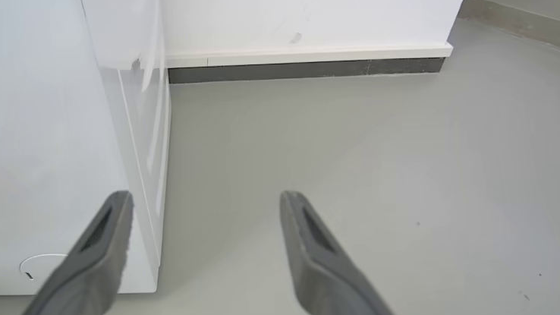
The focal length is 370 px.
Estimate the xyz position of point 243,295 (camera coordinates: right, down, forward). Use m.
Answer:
(-0.053, 0.205, 0.541)

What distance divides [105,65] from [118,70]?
0.05 m

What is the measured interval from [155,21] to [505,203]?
69.2 cm

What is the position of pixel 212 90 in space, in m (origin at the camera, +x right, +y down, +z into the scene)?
(-0.169, -0.168, 0.922)

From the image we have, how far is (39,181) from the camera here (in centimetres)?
31.4

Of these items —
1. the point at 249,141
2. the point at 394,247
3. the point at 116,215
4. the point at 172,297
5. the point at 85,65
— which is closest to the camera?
the point at 116,215

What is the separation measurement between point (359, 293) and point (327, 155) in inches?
27.98

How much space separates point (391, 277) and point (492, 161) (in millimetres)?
368

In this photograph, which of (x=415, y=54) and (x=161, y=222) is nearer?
(x=161, y=222)

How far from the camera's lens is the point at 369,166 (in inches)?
30.39

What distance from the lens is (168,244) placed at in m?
0.59

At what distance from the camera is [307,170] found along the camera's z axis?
750mm

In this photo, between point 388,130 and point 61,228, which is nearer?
point 61,228

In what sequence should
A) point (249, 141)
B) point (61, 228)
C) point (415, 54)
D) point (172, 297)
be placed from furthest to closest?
point (415, 54) → point (249, 141) → point (172, 297) → point (61, 228)

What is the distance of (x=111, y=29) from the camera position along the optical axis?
0.973 ft

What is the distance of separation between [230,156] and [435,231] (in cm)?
38.8

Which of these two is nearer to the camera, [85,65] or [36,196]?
[85,65]

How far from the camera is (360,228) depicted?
660mm

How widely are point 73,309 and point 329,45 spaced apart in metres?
0.94

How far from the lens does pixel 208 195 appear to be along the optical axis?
26.63 inches

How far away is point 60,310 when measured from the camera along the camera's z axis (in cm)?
6.2

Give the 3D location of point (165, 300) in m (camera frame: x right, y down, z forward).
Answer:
(-0.168, 0.212, 0.518)

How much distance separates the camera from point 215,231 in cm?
62.1
